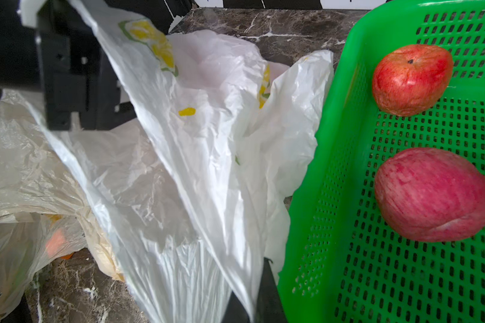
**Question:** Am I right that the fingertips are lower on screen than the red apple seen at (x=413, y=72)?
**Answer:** yes

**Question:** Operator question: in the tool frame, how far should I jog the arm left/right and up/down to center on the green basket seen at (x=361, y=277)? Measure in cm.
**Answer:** 10 centimeters to the right and 10 centimeters down

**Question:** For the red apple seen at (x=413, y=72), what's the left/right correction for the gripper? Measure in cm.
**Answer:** 16 centimeters to the right

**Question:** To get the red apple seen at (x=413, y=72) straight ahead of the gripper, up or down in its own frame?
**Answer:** up

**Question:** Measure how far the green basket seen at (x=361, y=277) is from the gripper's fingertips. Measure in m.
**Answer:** about 0.16 meters

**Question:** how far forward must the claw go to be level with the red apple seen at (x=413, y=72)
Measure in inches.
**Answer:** about 6 inches

